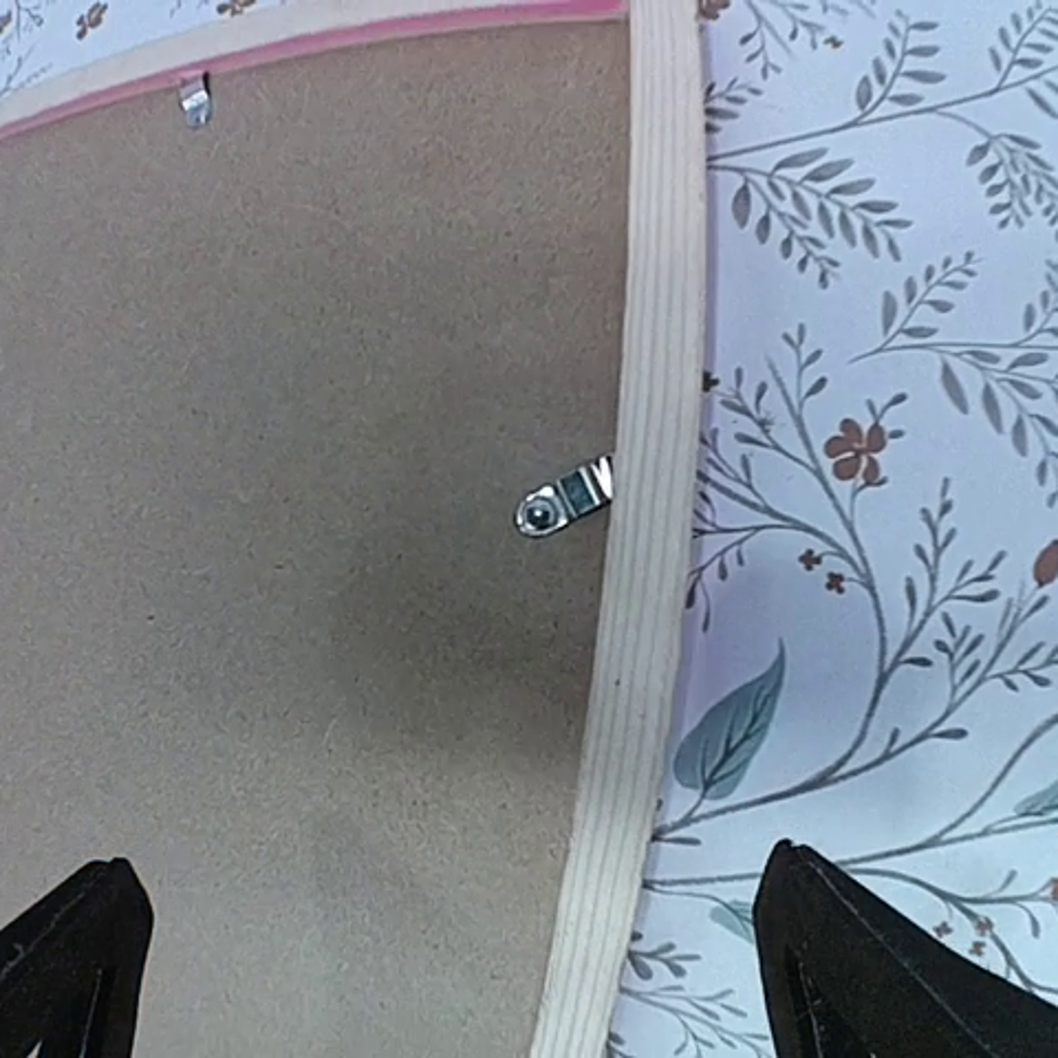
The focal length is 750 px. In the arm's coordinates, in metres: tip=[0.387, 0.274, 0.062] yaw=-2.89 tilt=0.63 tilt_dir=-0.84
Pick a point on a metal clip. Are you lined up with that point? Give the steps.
Metal clip: pixel (578, 494)
Spot straight below the gripper: (518, 826)
Error right in the image ≈ 0.014 m
Error up in the image ≈ 0.062 m
Image right, in the arm's axes = (cos(yaw), sin(yaw)) = (cos(-2.89), sin(-2.89)) = (-0.969, -0.249)
Image up, in the arm's axes = (-sin(yaw), cos(yaw)) = (0.249, -0.969)
Move = error right × image right + error up × image up = 0.014 × (-0.969, -0.249) + 0.062 × (0.249, -0.969) = (0.002, -0.064) m
Target = tip + move = (0.387, 0.274) + (0.002, -0.064) = (0.389, 0.210) m
Distance to move = √(0.002² + (-0.064)²) = 0.064 m
Lined up (within 0.02 m)? 0.064 ≥ 0.02, so no
